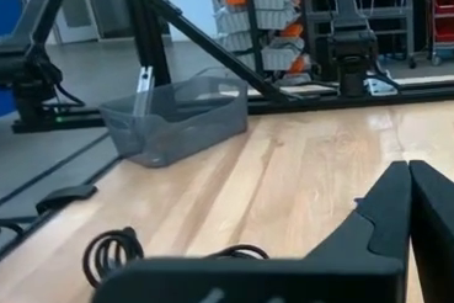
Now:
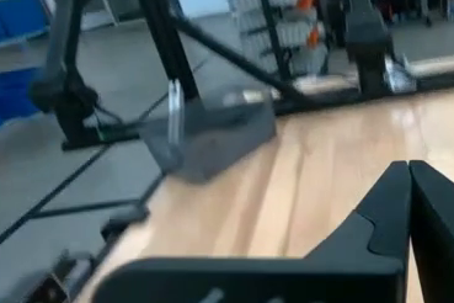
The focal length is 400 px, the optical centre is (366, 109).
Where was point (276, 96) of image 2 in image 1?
[251, 93]
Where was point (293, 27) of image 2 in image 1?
[279, 53]
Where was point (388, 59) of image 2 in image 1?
[371, 69]
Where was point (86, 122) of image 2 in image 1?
[46, 104]
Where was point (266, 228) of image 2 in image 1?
[221, 212]
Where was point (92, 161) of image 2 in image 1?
[51, 173]
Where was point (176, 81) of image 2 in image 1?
[149, 68]
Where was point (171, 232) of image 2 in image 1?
[116, 210]
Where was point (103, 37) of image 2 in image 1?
[84, 51]
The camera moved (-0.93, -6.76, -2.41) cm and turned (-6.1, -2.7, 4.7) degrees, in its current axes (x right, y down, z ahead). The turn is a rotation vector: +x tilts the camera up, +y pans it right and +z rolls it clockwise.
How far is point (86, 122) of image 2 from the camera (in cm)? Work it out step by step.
Same point in image 1: (46, 104)
Lens distortion: small
Corrected for the turn = (46, 104) rotated by (6.1, 2.7, -4.7) degrees = (74, 87)
Disparity in y = 87 − 122 = -35 px
Pixels from centre = 87 − 109 = -22 px
Depth = (focal length × move down − pixels from centre × move ahead) ÷ disparity = (400 × (-6.76) − (-22) × (-2.41)) ÷ (-35) = (-2704 − 53.02) ÷ (-35) = -2757.02 ÷ (-35) = 78.8 cm
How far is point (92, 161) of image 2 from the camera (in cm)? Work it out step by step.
Same point in image 1: (51, 173)
Lens distortion: small
Corrected for the turn = (51, 173) rotated by (6.1, 2.7, -4.7) degrees = (89, 152)
Disparity in y = 152 − 161 = -9 px, too small to triangulate
Depth by eye ≈ 269.4 cm
